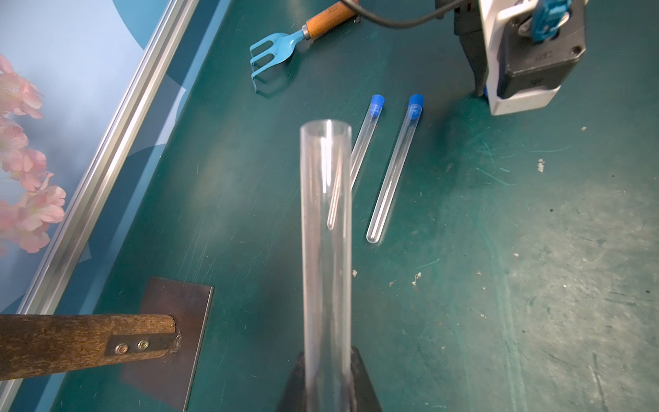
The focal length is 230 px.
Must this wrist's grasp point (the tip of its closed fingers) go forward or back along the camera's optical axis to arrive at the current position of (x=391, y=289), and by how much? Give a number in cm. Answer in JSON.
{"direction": "forward", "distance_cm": 12.5}

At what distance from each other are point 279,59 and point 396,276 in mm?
336

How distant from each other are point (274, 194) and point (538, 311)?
0.930ft

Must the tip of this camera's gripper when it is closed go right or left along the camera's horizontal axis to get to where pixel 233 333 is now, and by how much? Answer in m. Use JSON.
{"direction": "left", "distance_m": 0.108}

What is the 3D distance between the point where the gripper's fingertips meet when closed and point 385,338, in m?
0.137

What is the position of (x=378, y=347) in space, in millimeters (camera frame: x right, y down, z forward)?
(49, 106, 212)

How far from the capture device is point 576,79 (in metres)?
0.207

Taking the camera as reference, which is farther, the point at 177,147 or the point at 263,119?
the point at 177,147

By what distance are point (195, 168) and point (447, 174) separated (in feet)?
1.235

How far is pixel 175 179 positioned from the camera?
15.82 inches

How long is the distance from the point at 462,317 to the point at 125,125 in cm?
50.8

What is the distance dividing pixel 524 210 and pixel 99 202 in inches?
21.03

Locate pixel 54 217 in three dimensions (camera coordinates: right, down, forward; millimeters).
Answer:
(-289, -8, 247)

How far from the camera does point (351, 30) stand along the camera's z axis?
0.331 meters

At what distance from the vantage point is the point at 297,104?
334 millimetres

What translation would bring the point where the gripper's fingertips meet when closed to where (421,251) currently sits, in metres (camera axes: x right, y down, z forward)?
(0.091, -0.026, 0.124)

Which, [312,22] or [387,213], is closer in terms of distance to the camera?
[387,213]

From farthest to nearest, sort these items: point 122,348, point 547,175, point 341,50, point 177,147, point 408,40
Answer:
point 177,147 → point 341,50 → point 408,40 → point 122,348 → point 547,175

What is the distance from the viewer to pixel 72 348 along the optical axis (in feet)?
0.715

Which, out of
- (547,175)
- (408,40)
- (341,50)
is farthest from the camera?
(341,50)

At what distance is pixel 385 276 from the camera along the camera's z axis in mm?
226

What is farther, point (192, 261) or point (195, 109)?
point (195, 109)

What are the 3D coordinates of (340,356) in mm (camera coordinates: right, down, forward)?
(5, 37, 69)

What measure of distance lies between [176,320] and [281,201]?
0.207 metres

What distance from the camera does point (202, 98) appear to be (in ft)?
1.436

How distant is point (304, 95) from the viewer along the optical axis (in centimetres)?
33.4

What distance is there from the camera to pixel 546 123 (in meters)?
0.207
